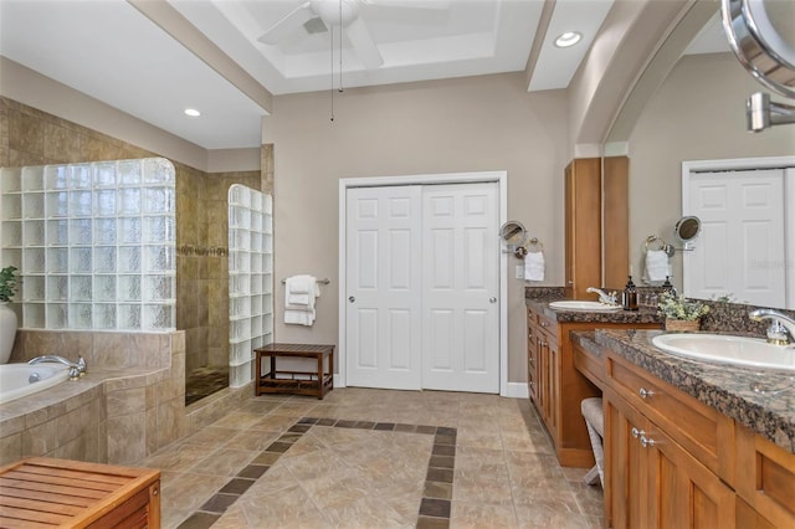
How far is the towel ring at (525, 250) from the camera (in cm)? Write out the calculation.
Edges: (513, 252), (542, 245)
Physical size ≈ 27.9 cm
Size in the image = √((542 - 513)² + (252 - 245)²) = 30 px
Focal length ≈ 370 px
Depth = focal length × physical size / size in the image = 370 × 27.9 / 30 = 344.1 cm
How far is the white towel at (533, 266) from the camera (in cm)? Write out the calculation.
Edges: (534, 252), (534, 281)
Physical size ≈ 26.0 cm
Size in the image = 281 - 252 = 29 px
Depth = focal length × physical size / size in the image = 370 × 26.0 / 29 = 331.7 cm
